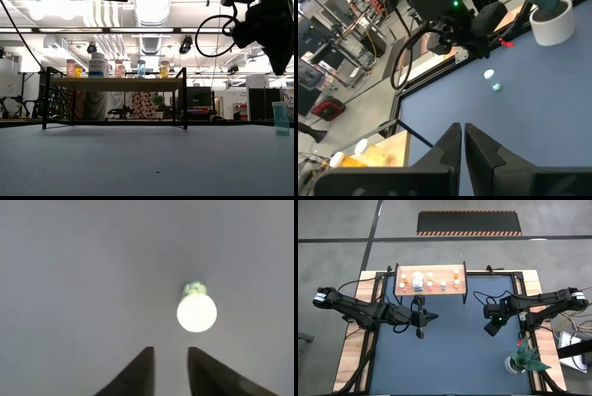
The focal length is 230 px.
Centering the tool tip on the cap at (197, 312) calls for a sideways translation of 0.7 inches to the right.
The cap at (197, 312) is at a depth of 6.1 inches.
